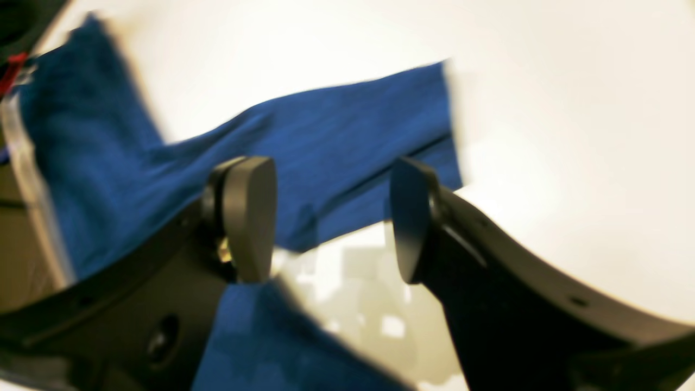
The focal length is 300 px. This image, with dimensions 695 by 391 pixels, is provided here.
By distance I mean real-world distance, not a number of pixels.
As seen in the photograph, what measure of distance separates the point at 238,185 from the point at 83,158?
0.28 meters

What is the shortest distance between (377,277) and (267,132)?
13.0cm

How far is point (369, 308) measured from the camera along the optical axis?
0.560ft

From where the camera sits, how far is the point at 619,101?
0.15 metres

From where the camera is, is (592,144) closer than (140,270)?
No

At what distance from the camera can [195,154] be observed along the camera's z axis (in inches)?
9.27

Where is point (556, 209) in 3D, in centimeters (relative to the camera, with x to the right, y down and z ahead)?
(10.4, 0.7, 14.8)

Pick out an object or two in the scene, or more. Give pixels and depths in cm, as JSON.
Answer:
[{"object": "sleeve", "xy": [348, 125], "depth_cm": 19.9}]

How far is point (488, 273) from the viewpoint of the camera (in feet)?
0.21

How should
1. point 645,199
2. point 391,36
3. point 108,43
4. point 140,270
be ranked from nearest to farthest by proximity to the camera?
point 140,270 < point 645,199 < point 391,36 < point 108,43

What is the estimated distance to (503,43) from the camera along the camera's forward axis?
0.17 metres

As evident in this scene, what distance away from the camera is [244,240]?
8.2cm

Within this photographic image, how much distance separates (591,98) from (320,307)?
0.608 ft

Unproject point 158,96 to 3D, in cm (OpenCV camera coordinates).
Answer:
(-16.4, -8.6, 25.7)

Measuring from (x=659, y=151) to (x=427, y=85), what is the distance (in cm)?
11.8

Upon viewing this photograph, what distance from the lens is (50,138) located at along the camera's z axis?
0.940ft

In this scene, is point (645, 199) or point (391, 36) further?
point (391, 36)

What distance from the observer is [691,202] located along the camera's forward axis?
132mm
